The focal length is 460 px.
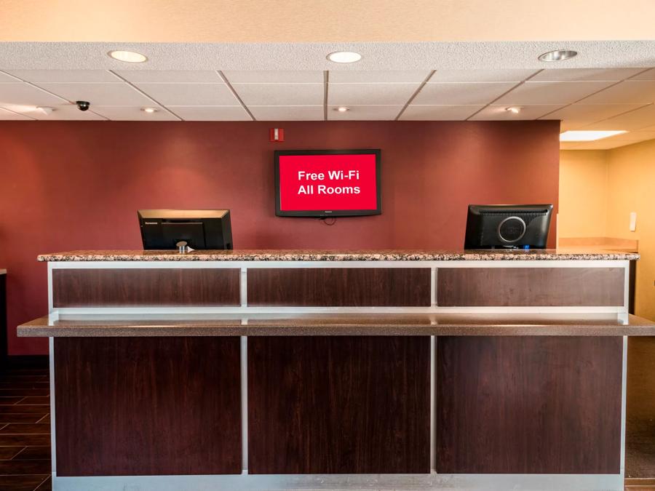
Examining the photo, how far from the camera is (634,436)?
3107 millimetres

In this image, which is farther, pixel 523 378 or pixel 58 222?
pixel 58 222

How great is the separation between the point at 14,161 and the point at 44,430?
2996mm

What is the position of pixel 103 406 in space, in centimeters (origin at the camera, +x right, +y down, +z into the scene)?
(-116, 83, 238)

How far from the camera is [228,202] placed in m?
4.94

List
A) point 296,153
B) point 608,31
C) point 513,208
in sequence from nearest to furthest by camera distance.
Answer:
1. point 608,31
2. point 513,208
3. point 296,153

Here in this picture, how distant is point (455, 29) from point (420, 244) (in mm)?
2885

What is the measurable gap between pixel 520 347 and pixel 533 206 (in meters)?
0.93

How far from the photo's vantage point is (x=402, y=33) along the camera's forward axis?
238 centimetres

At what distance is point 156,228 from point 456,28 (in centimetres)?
206

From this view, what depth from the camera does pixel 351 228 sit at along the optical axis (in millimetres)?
5008

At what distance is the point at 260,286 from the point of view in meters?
2.42

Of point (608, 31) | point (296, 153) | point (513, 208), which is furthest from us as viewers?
point (296, 153)

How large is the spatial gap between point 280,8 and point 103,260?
161cm

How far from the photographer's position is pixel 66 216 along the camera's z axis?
489 centimetres

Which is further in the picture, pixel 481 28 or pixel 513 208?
pixel 513 208

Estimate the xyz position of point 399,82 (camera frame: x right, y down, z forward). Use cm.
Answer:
(55, -124, 349)

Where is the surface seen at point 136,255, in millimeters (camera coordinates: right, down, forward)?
(-1006, 54, 2416)

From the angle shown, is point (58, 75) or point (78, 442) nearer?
point (78, 442)

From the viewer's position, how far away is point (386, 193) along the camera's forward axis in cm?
497

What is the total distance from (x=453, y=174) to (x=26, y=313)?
4824 mm

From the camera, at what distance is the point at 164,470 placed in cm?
238

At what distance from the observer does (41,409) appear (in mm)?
3604
